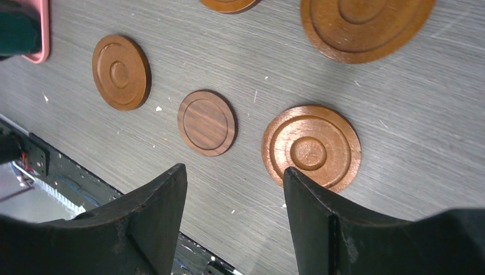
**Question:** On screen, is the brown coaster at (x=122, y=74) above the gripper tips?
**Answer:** yes

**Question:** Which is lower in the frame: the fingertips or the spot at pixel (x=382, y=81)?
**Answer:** the fingertips

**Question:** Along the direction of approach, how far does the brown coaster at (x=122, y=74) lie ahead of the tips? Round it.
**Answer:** 23cm

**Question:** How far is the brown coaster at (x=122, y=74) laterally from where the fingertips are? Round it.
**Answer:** 17cm to the left

